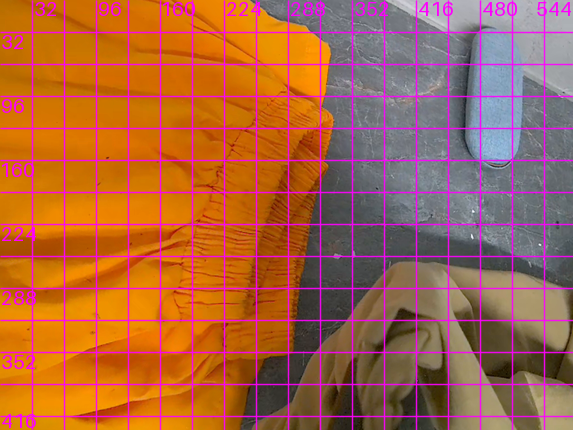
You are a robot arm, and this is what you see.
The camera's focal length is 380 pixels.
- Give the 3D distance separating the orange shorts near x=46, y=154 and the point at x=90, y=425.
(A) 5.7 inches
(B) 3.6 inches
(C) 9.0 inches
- A
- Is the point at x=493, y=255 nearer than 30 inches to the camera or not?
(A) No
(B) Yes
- B
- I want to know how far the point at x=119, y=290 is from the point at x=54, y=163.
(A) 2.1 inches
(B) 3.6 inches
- B
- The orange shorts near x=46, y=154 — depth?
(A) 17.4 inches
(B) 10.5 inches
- B
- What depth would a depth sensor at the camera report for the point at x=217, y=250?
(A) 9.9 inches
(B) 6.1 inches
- A
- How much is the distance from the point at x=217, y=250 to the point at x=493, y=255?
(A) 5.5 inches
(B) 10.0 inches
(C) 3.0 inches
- B
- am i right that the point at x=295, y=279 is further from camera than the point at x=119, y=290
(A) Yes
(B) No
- A
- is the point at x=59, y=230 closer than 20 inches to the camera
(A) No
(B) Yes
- B
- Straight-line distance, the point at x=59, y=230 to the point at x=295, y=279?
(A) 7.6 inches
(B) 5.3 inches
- B
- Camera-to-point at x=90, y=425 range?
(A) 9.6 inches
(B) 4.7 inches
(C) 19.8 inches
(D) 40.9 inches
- A
